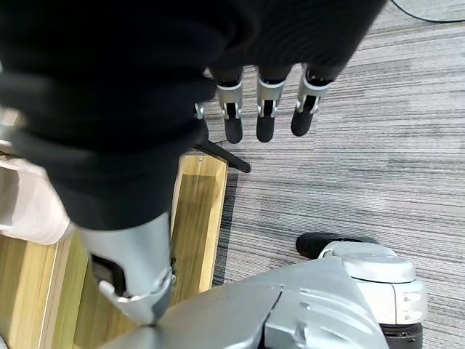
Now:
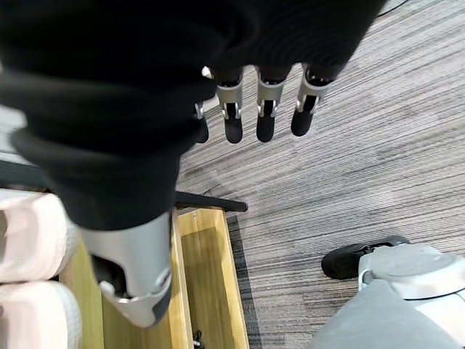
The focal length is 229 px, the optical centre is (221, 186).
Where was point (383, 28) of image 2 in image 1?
[452, 36]
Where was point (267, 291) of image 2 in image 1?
[242, 246]
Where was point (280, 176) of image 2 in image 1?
[291, 151]
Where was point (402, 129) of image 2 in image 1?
[423, 146]
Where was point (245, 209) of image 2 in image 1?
[247, 171]
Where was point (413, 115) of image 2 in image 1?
[439, 136]
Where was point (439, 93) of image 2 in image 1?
out of view
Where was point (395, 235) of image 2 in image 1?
[371, 237]
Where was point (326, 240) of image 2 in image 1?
[309, 222]
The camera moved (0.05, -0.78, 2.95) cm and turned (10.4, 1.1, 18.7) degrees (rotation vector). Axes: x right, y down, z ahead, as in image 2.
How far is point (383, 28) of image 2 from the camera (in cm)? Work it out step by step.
Same point in image 1: (452, 36)
Lens distortion: too large to triangulate
Estimated depth ≈ 54.9 cm
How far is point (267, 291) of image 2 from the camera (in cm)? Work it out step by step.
Same point in image 1: (242, 246)
Lens distortion: small
Corrected for the turn = (242, 246) rotated by (-10.4, -1.1, -18.7) degrees = (265, 282)
Shift in y = 282 - 291 = -9 px, too small to triangulate
Estimated depth ≈ 59.9 cm
